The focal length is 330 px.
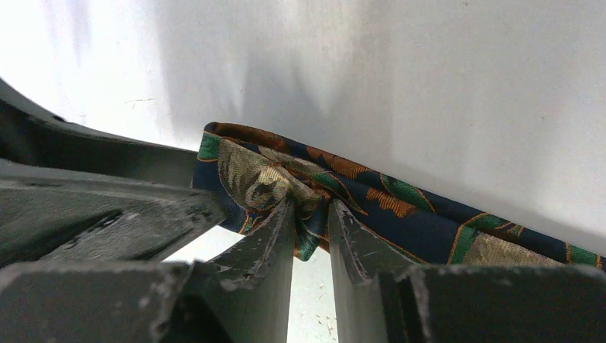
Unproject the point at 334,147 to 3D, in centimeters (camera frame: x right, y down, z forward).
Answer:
(1.5, -1.1, 15.3)

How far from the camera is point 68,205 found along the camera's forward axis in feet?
0.364

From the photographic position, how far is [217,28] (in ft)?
0.630

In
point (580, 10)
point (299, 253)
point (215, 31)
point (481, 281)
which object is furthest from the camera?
point (215, 31)

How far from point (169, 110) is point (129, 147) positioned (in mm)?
70

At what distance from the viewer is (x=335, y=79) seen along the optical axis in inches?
5.86

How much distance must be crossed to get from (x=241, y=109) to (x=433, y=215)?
11.8 centimetres

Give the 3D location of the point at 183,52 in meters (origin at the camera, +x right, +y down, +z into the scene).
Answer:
(-0.076, -0.076, 0.213)

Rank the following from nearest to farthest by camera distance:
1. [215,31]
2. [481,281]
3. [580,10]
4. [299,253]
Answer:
[481,281] < [580,10] < [299,253] < [215,31]

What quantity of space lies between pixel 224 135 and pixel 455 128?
0.109 meters

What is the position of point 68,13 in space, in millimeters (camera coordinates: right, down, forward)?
(-218, -147, 311)

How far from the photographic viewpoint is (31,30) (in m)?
0.372

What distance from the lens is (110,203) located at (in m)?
0.115

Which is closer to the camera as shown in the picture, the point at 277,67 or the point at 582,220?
the point at 582,220

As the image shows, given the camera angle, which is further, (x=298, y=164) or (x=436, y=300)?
(x=298, y=164)

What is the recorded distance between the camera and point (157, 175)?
175 mm

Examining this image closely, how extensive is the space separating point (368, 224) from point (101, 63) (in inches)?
10.66

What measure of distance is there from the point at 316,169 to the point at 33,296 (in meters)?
0.120

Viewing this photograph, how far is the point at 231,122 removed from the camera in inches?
7.59

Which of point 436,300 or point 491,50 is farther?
point 491,50

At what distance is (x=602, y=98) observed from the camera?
95 millimetres

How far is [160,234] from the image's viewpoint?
0.405ft

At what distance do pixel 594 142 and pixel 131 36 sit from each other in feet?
0.914
